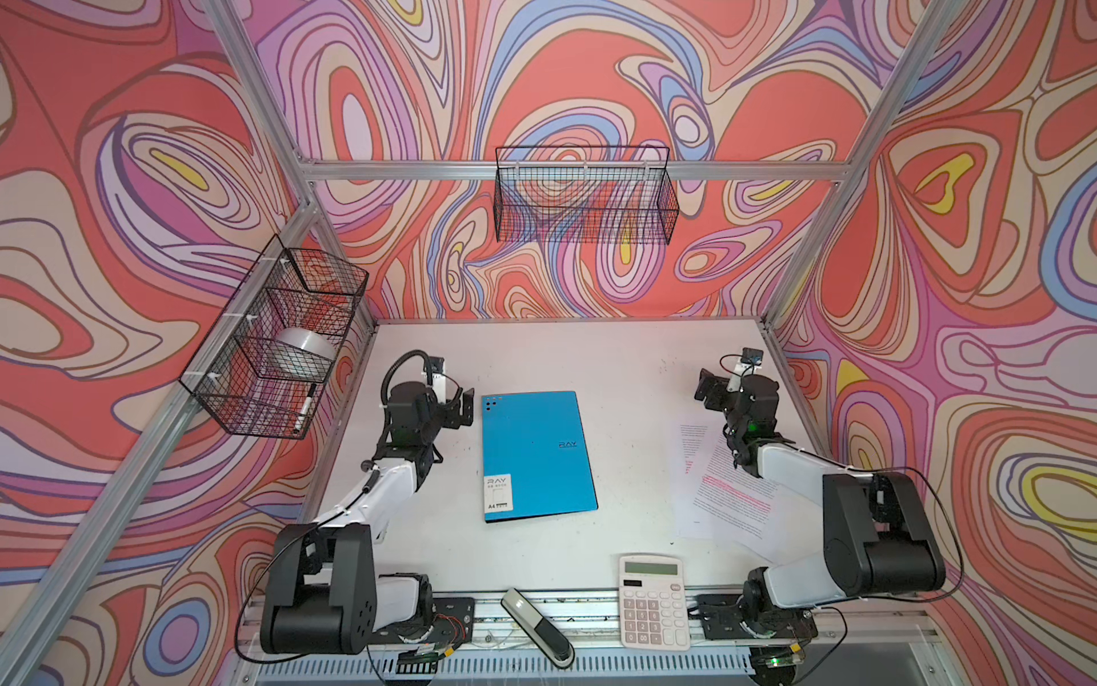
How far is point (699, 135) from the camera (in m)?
0.902
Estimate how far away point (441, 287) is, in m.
1.194
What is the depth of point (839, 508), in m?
0.470
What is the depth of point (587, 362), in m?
1.300
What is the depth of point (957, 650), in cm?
70.3
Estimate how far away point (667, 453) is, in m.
0.953
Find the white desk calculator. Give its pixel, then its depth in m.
(654, 610), 0.741 m
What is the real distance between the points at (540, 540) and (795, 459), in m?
0.495
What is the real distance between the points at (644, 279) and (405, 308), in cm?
70.2
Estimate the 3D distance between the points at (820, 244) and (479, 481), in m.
1.020
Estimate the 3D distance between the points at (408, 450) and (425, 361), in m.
0.149
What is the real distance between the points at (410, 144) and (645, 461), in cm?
86.2
